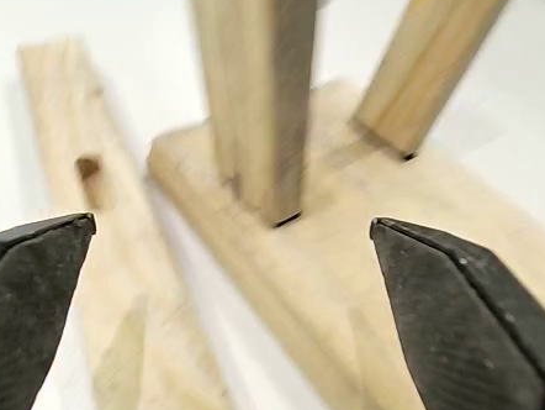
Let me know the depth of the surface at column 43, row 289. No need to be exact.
It's roughly 7 cm from the lens.
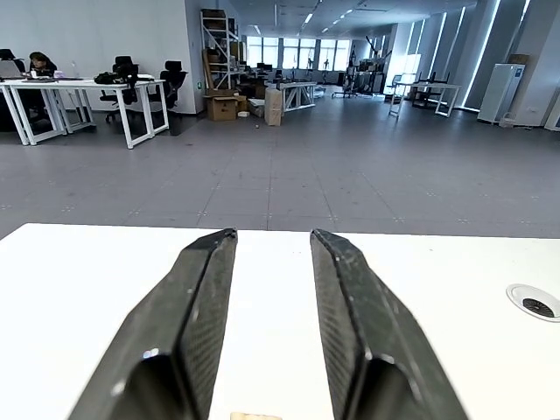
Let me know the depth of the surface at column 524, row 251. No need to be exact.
It's roughly 38 cm from the lens.
